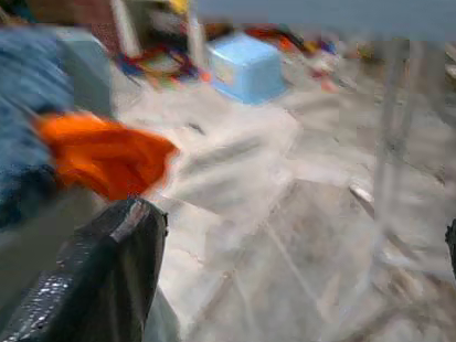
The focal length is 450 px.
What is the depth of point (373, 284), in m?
1.07
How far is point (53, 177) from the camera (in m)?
0.41
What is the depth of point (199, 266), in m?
1.14
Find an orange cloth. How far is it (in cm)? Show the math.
Location: (107, 157)
Opposite edges: (42, 138), (163, 176)
Apparent size = √((163 − 42)² + (176 − 138)²) = 127 px
True size ≈ 11.9 cm
Depth = focal length × true size / apparent size = 450 × 11.9 / 127 = 42.2 cm
